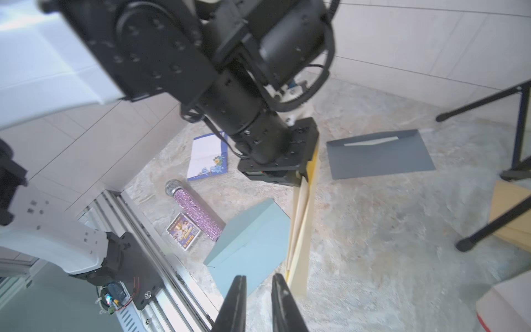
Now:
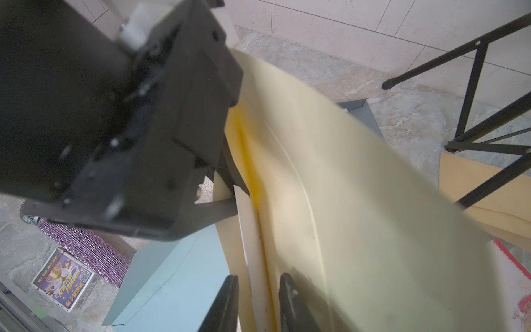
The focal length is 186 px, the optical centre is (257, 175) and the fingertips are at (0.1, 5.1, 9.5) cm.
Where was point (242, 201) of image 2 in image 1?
[303, 185]
